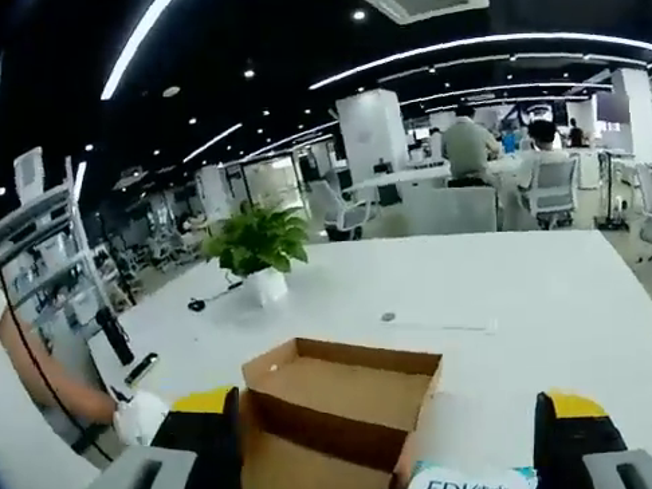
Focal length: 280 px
whether the point at (259, 422) is farther from the viewer than the point at (319, 149)
(Y/N)
Answer: N
The point at (303, 294) further away than the point at (376, 334)? (Y/N)
Answer: Y
What's the camera's distance to the point at (381, 335)? No need to be exact. Tell me briefly.
Answer: Looks like 62 centimeters.
Work out how far the point at (208, 358) is from the camera's viewpoint. No need to be exact. Tell me briefly.
Answer: Estimated at 72 centimeters.
